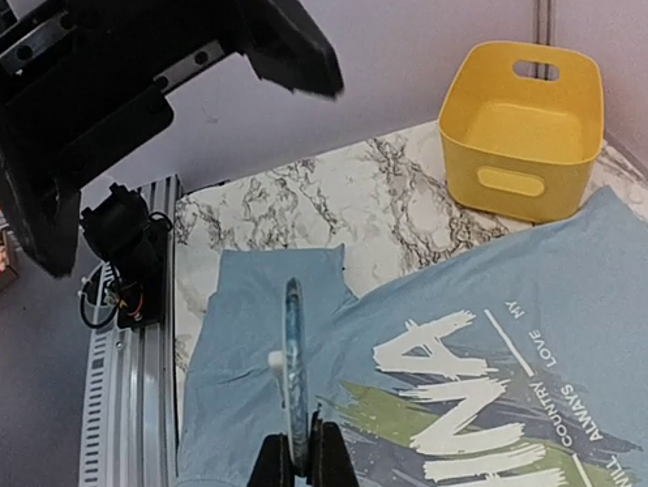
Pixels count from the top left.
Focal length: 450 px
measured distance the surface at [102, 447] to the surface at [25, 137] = 43.2 centimeters.
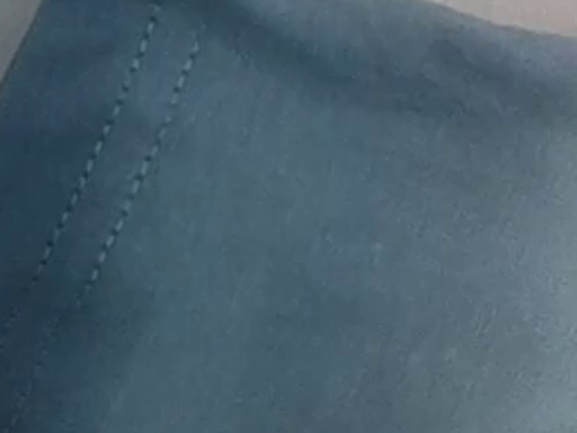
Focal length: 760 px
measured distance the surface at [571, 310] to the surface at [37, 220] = 8.0 centimeters.
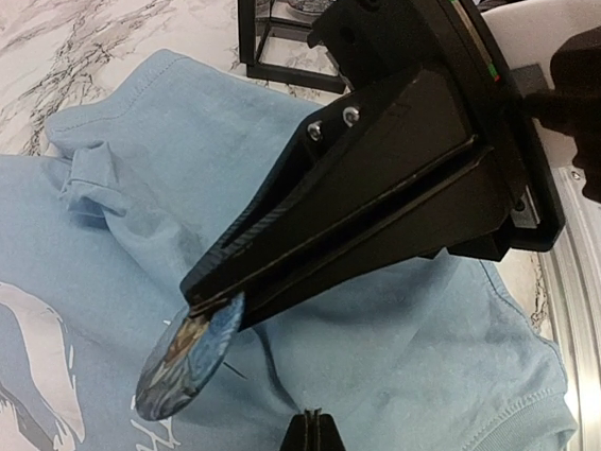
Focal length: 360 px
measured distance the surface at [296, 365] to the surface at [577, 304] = 19.9 centimeters.
